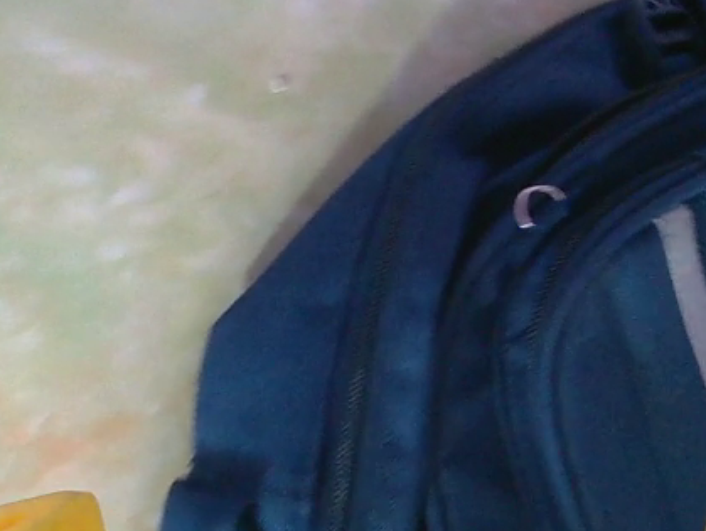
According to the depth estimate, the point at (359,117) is 22.7 cm from the camera.
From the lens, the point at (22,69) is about 18.5 cm away.
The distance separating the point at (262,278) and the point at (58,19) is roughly 9.0 cm.
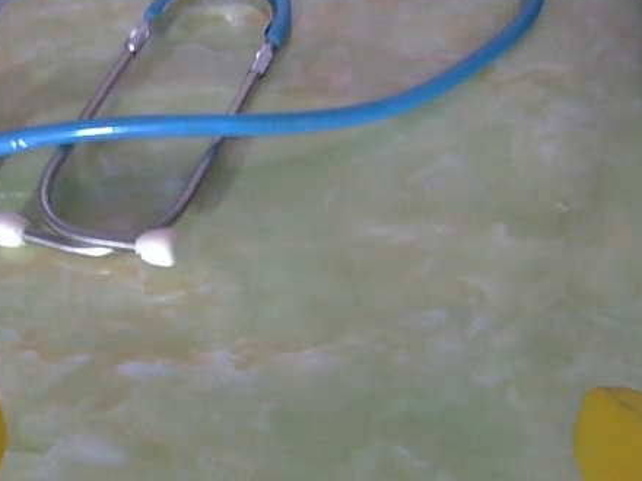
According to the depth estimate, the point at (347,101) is 23.5 cm from the camera.
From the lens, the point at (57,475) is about 14.8 cm away.
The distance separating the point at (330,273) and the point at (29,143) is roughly 11.7 cm.
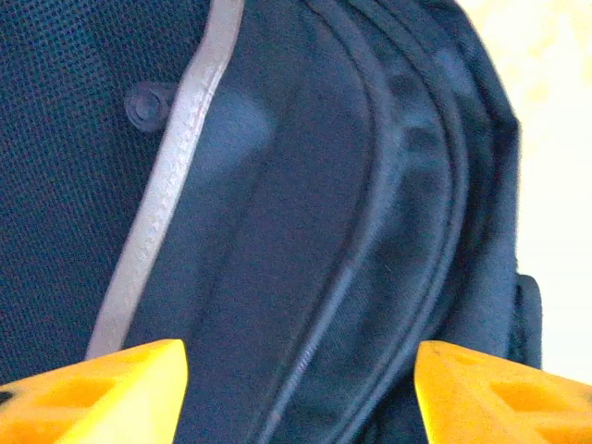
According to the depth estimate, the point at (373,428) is 14.0 cm from the camera.
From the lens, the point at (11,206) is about 11.5 cm away.
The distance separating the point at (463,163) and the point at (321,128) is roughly 4.8 cm.
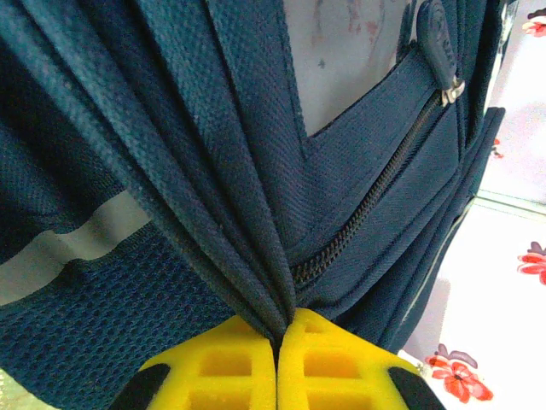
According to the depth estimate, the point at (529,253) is 66.0 cm from the camera.
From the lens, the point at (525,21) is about 36.4 cm away.
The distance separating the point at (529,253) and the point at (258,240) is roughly 78.3 cm.
